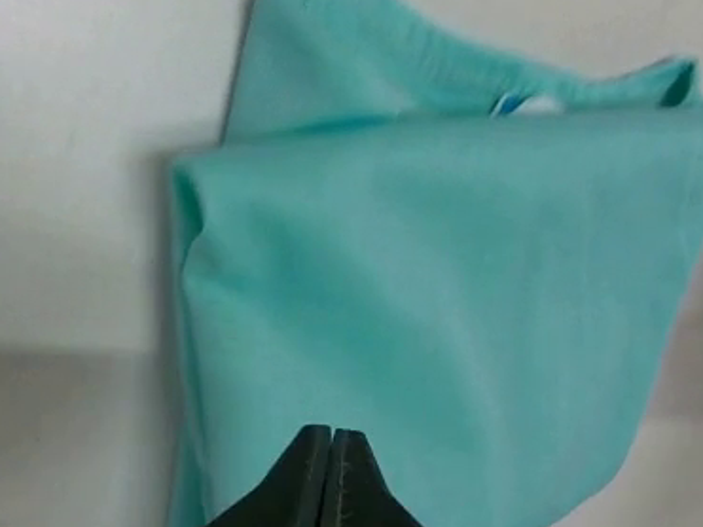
forward gripper travel left to the teal t-shirt at pixel [450, 279]	8 cm
the teal t-shirt at pixel [450, 279] sideways distance from gripper	right: 3 cm
